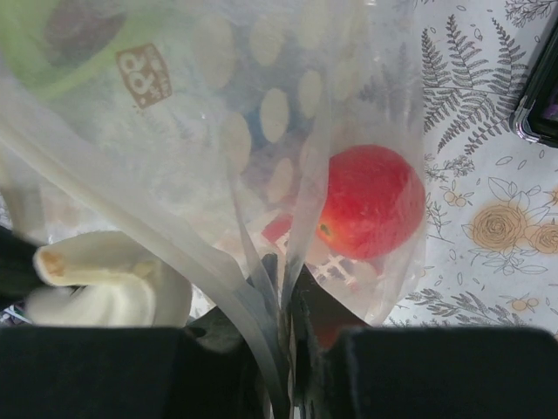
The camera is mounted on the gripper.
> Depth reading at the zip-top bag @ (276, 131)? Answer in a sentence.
The zip-top bag @ (276, 131) lies at roughly 31.8 centimeters from the camera.
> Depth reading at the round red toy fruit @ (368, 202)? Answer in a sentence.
The round red toy fruit @ (368, 202) lies at roughly 24.4 centimeters from the camera.
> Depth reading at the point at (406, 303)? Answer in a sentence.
The point at (406, 303) lies at roughly 36.4 centimeters from the camera.
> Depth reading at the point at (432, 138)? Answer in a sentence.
The point at (432, 138) lies at roughly 30.9 centimeters from the camera.
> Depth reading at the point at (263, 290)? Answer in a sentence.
The point at (263, 290) lies at roughly 10.7 centimeters from the camera.
